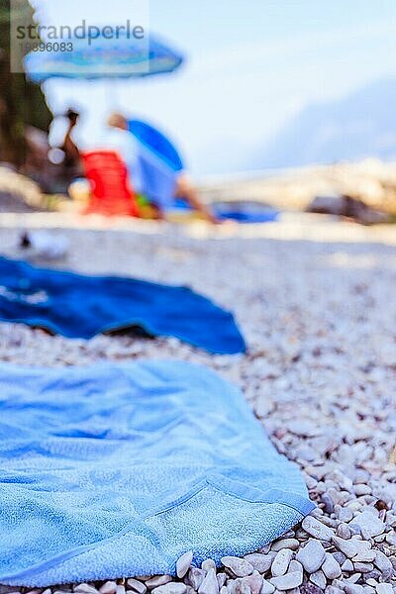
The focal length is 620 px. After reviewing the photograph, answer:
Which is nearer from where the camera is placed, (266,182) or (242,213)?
(242,213)

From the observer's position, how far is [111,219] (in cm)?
531

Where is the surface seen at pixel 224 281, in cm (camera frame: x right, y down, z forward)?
(14, -8, 331)

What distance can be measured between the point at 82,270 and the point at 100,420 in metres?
2.03

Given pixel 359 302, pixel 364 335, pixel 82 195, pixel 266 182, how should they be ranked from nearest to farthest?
pixel 364 335 → pixel 359 302 → pixel 82 195 → pixel 266 182

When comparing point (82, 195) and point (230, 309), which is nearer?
point (230, 309)

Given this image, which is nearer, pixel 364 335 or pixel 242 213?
pixel 364 335

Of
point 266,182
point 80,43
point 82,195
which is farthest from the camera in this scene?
point 266,182

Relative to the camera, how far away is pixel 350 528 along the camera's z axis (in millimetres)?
1092

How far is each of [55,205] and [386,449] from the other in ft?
17.7

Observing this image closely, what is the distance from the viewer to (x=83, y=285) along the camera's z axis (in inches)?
112

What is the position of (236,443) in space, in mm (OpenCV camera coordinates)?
(85, 326, 1391)

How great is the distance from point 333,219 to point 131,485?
5271 millimetres

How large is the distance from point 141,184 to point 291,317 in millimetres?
3249

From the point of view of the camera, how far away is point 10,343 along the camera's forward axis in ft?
6.88

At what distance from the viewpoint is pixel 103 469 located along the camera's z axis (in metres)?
1.18

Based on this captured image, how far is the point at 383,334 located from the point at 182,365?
99 centimetres

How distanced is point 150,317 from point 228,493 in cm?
138

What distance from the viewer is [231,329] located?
7.74 ft

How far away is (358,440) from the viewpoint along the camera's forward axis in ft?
4.83

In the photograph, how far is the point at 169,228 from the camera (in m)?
4.90

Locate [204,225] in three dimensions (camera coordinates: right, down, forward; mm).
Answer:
(54, -600, 5207)

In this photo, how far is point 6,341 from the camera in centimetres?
211
